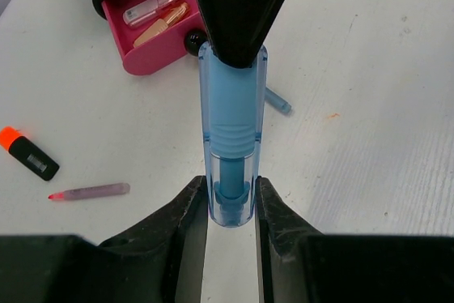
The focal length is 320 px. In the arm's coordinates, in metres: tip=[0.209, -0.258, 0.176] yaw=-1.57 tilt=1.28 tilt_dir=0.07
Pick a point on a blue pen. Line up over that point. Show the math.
Blue pen: at (232, 92)
Where the gripper would land: (232, 184)
Error right in the image ≈ 0.010 m
Error up in the image ≈ 0.027 m
Image right, in the arm's axes = (cos(yaw), sin(yaw)) = (cos(-1.57), sin(-1.57)) = (0.001, -1.000)
Image up, in the arm's axes = (-sin(yaw), cos(yaw)) = (1.000, 0.001)
Move = error right · image right + error up · image up = 0.010 · (0.001, -1.000) + 0.027 · (1.000, 0.001) = (0.027, -0.010) m
Target = tip + move = (0.209, -0.258) + (0.027, -0.010) = (0.236, -0.268) m
Distance to move = √(0.027² + (-0.010)²) = 0.029 m
Lined up already (within 0.02 m)? 0.029 ≥ 0.02, so no
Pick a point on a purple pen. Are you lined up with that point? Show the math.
Purple pen: at (114, 189)
Where the gripper would land: (232, 184)
Error right in the image ≈ -0.182 m
Error up in the image ≈ 0.048 m
Image right, in the arm's axes = (cos(yaw), sin(yaw)) = (cos(-1.57), sin(-1.57)) = (0.001, -1.000)
Image up, in the arm's axes = (-sin(yaw), cos(yaw)) = (1.000, 0.001)
Move = error right · image right + error up · image up = -0.182 · (0.001, -1.000) + 0.048 · (1.000, 0.001) = (0.048, 0.182) m
Target = tip + move = (0.209, -0.258) + (0.048, 0.182) = (0.257, -0.076) m
Distance to move = √(0.048² + 0.182²) = 0.188 m
Lined up (within 0.02 m)? 0.188 ≥ 0.02, so no
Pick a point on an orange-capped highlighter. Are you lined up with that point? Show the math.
Orange-capped highlighter: at (19, 146)
Where the gripper would land: (232, 184)
Error right in the image ≈ -0.323 m
Error up in the image ≈ 0.110 m
Image right, in the arm's axes = (cos(yaw), sin(yaw)) = (cos(-1.57), sin(-1.57)) = (0.001, -1.000)
Image up, in the arm's axes = (-sin(yaw), cos(yaw)) = (1.000, 0.001)
Move = error right · image right + error up · image up = -0.323 · (0.001, -1.000) + 0.110 · (1.000, 0.001) = (0.110, 0.323) m
Target = tip + move = (0.209, -0.258) + (0.110, 0.323) = (0.319, 0.065) m
Distance to move = √(0.110² + 0.323²) = 0.341 m
Lined up (within 0.02 m)? 0.341 ≥ 0.02, so no
